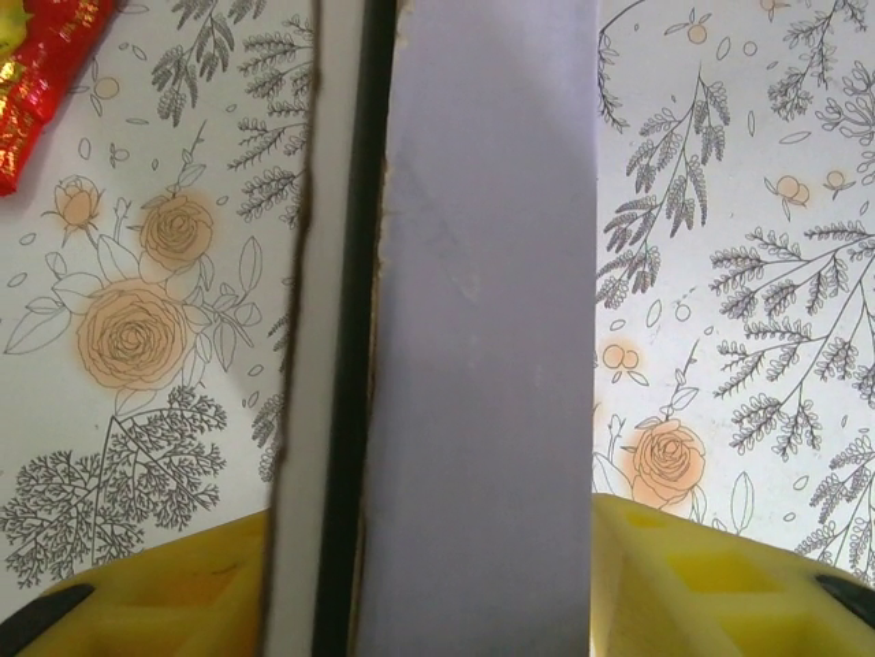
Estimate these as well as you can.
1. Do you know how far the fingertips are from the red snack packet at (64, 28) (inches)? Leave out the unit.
8.9
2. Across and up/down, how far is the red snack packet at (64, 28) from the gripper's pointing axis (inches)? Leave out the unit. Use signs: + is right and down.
[-5.6, -3.4]
